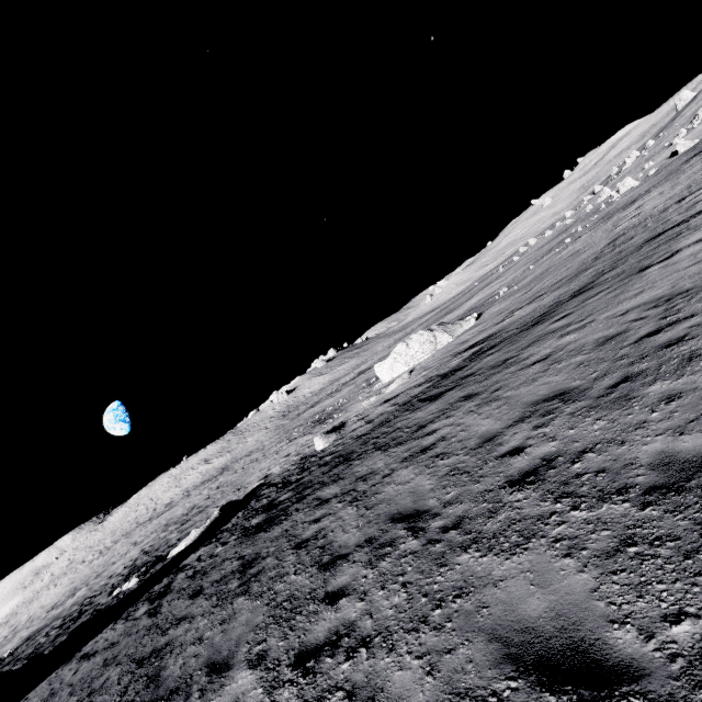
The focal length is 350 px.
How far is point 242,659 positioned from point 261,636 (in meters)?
0.40

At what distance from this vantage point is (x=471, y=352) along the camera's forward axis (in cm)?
1886

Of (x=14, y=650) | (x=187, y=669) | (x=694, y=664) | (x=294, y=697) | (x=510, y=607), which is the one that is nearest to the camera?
(x=694, y=664)

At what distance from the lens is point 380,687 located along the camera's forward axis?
375 centimetres

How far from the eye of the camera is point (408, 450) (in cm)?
1055

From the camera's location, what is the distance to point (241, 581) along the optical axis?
8.92 m

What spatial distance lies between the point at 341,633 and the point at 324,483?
8.23 metres

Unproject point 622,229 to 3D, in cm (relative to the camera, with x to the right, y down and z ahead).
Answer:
(1668, -745, 2156)

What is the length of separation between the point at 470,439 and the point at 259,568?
6.31m

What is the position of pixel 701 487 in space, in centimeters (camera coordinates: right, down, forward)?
(362, 141, 363)

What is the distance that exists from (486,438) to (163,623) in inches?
387

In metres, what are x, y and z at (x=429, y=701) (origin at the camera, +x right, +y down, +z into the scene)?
(0.74, 3.29, 3.30)

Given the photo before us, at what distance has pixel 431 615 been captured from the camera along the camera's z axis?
4.21 meters

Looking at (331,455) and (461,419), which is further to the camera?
(331,455)

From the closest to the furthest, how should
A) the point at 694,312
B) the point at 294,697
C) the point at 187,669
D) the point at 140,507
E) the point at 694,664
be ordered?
1. the point at 694,664
2. the point at 294,697
3. the point at 187,669
4. the point at 694,312
5. the point at 140,507

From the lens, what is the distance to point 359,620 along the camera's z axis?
493 cm

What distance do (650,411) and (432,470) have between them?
14.3 ft

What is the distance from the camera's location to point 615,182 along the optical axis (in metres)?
57.8

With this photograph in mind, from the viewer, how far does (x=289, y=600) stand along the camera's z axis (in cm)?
663

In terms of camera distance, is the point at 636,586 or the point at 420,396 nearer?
the point at 636,586

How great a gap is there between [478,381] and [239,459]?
5015 centimetres

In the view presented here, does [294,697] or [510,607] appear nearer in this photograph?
[510,607]

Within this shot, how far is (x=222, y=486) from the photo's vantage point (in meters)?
39.4
